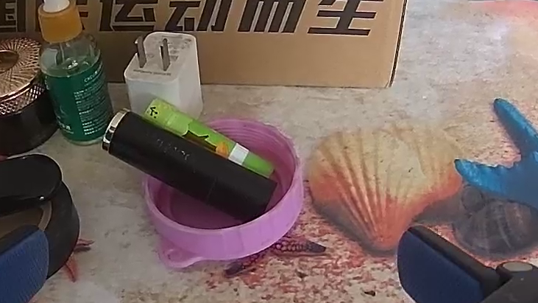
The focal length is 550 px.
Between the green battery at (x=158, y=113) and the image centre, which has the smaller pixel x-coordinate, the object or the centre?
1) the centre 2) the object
2)
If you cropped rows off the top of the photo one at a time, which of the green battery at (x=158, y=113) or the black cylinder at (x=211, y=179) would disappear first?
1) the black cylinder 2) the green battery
2)
